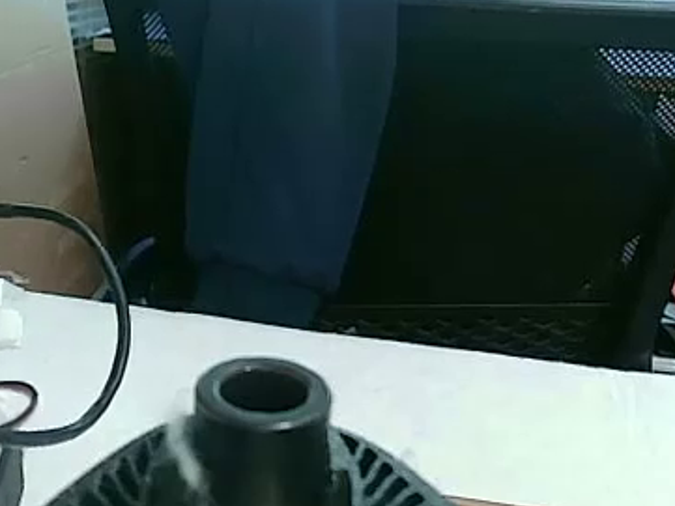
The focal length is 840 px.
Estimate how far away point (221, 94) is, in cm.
61.8
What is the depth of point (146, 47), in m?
0.68
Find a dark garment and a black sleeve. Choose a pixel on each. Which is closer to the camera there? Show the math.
Dark garment: at (281, 118), depth ≈ 61.1 cm
Black sleeve: at (260, 503), depth ≈ 11.9 cm
Depths: 11.9 < 61.1
Closer: black sleeve
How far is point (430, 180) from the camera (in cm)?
68.9
